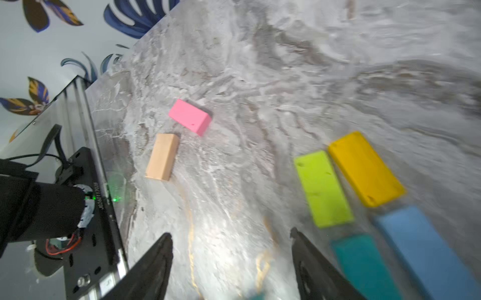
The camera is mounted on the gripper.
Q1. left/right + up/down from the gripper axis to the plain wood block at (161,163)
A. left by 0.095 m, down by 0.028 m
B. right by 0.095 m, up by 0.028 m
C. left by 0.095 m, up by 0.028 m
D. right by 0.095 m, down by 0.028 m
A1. A.

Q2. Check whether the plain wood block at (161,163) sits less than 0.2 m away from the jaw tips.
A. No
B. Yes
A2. B.

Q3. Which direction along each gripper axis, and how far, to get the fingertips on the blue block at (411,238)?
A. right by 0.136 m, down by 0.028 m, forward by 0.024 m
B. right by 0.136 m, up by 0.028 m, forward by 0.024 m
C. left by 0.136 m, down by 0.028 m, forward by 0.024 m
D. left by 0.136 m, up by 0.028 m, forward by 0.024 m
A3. A.

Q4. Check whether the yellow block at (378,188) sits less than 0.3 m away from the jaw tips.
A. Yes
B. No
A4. A.

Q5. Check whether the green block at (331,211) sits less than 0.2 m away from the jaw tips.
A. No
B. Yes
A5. B.

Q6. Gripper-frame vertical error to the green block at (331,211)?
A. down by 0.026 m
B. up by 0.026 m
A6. A.

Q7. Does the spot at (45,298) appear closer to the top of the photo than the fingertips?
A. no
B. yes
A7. A.

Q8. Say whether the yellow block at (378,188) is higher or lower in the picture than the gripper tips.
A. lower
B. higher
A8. B.

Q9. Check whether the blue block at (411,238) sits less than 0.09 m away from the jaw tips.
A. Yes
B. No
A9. B.

